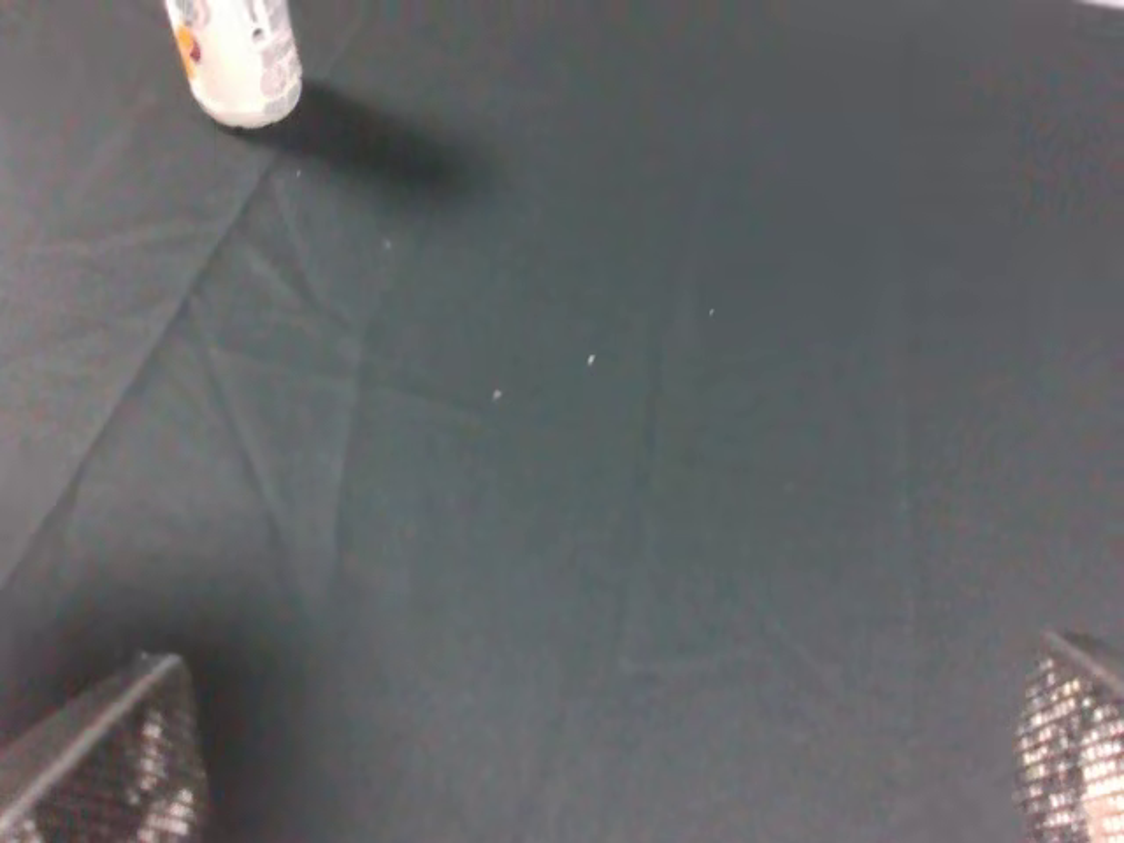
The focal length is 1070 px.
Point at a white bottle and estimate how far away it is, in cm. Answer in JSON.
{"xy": [236, 44], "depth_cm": 47.9}
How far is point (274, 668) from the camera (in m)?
0.37
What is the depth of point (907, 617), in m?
0.39
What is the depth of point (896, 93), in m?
0.56
